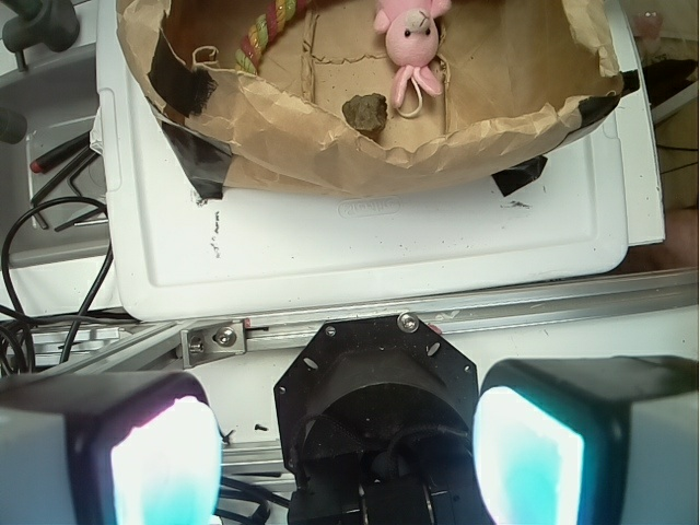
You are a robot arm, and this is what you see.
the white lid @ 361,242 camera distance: 0.282 meters
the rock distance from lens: 0.266 meters
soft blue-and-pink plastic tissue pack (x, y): soft blue-and-pink plastic tissue pack not found
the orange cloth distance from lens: no orange cloth in view
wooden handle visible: no
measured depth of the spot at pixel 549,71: 0.232 meters
